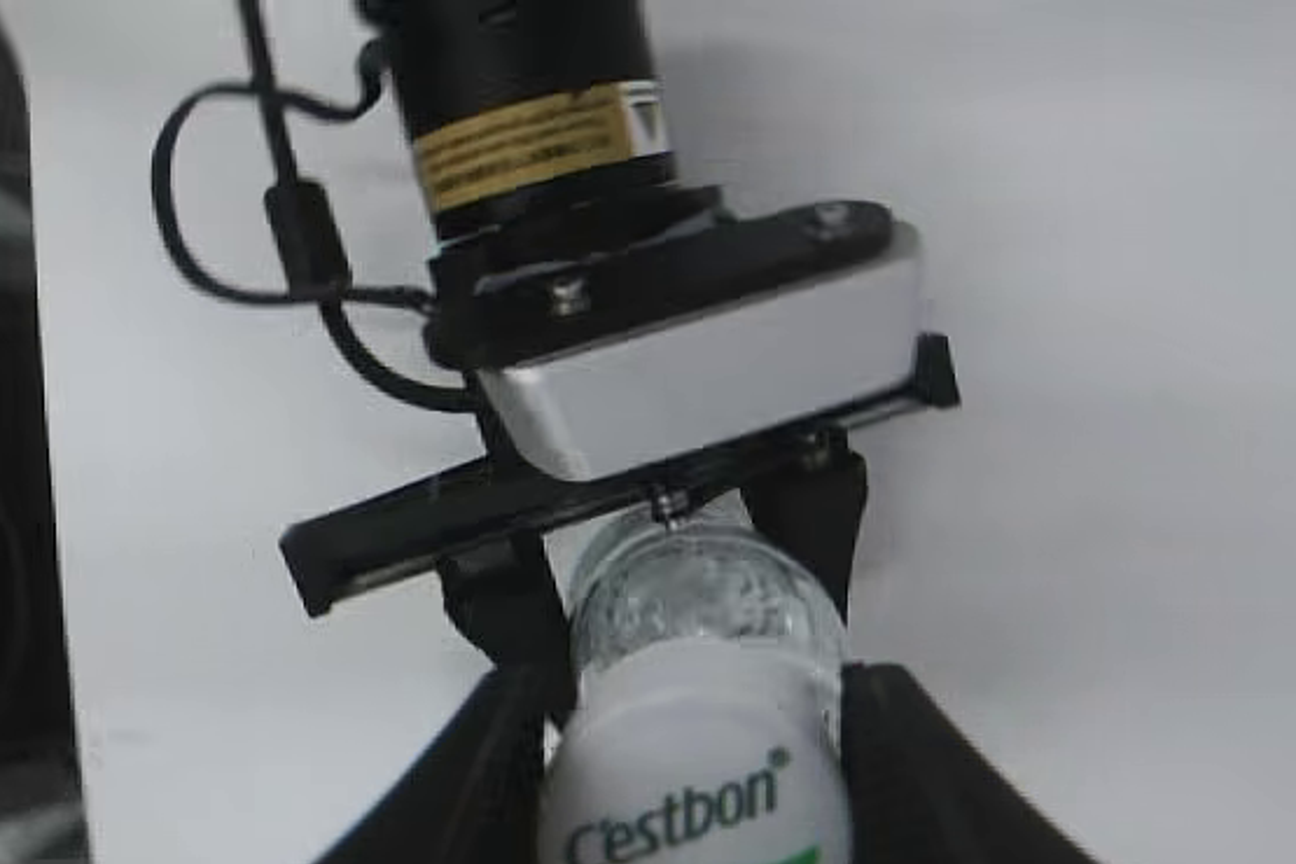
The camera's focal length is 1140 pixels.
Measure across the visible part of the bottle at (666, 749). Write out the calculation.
Physical size ≈ 2.6 cm
Endpoints: (561, 735), (841, 774)
Size in pixels = √((841 - 561)² + (774 - 735)²) = 283 px
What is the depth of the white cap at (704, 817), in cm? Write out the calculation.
Physical size ≈ 2.8 cm
Endpoints: (542, 817), (848, 817)
Size in pixels = 848 - 542 = 306 px
Depth = focal length × physical size / size in pixels = 1140 × 2.8 / 306 = 10.4 cm
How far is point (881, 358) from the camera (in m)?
0.190
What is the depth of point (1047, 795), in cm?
34.7
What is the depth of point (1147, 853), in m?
0.350
